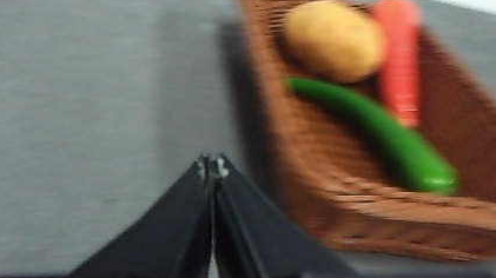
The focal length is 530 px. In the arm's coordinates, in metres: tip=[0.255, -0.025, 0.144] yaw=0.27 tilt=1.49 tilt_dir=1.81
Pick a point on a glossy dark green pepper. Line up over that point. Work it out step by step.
Glossy dark green pepper: at (379, 132)
Where the gripper would land: below the picture
Gap right in the picture ≈ 0.148 m
Gap up in the picture ≈ 0.211 m
Picture right, in the arm's axes = (cos(yaw), sin(yaw)) = (cos(0.27), sin(0.27)) = (0.964, 0.267)
Picture up, in the arm's axes = (-sin(yaw), cos(yaw)) = (-0.267, 0.964)
Move = gap right * picture right + gap up * picture up = 0.148 * (0.964, 0.267) + 0.211 * (-0.267, 0.964) = (0.086, 0.243) m
Target = tip + move = (0.255, -0.025) + (0.086, 0.243) = (0.341, 0.218) m
Distance to move = sqrt(0.086^2 + 0.243^2) = 0.258 m
Lined up to begin with (within 0.02 m)? 0.258 >= 0.02, so no
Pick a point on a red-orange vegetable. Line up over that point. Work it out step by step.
Red-orange vegetable: at (398, 55)
Where the gripper would land: below the picture
Gap right in the picture ≈ 0.184 m
Gap up in the picture ≈ 0.309 m
Picture right, in the arm's axes = (cos(yaw), sin(yaw)) = (cos(0.27), sin(0.27)) = (0.964, 0.267)
Picture up, in the arm's axes = (-sin(yaw), cos(yaw)) = (-0.267, 0.964)
Move = gap right * picture right + gap up * picture up = 0.184 * (0.964, 0.267) + 0.309 * (-0.267, 0.964) = (0.095, 0.347) m
Target = tip + move = (0.255, -0.025) + (0.095, 0.347) = (0.350, 0.322) m
Distance to move = sqrt(0.095^2 + 0.347^2) = 0.360 m
Lined up to begin with (within 0.02 m)? 0.360 >= 0.02, so no
